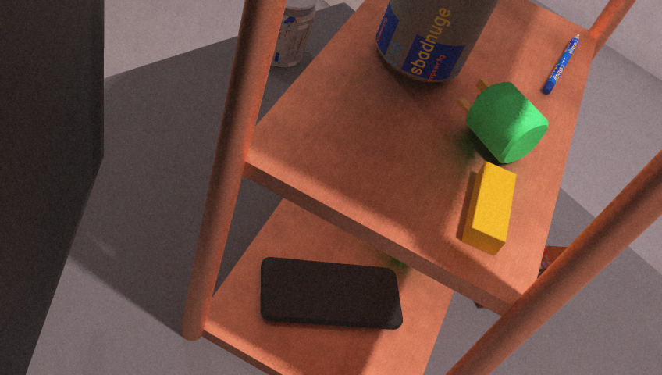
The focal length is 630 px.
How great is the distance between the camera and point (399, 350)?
0.631 m

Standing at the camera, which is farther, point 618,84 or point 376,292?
point 618,84

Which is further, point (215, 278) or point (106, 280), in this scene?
point (106, 280)

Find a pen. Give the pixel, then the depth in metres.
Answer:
(560,66), 0.584 metres

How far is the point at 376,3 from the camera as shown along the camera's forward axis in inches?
22.93

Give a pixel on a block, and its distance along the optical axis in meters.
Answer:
(489,208), 0.425 meters

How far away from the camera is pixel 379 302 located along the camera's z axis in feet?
2.136

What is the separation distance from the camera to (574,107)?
56.1 cm

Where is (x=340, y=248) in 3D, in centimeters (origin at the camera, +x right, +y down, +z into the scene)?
(1.1, 6.7, 69.2)

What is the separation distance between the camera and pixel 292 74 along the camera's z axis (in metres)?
0.881

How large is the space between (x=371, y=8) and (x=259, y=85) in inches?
9.80

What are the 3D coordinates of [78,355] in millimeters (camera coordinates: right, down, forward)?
(-223, 148, 558)

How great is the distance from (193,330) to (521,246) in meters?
0.308

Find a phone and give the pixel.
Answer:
[329, 294]

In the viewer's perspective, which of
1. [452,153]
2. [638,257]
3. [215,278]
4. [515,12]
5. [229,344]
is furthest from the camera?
[638,257]

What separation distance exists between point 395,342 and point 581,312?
25.5 centimetres

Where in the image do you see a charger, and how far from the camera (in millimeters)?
(504, 120), 460 millimeters

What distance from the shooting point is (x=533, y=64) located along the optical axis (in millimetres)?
588

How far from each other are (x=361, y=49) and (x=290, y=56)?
0.351 metres

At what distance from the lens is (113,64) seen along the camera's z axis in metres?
1.963

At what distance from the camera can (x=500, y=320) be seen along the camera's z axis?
0.409 m
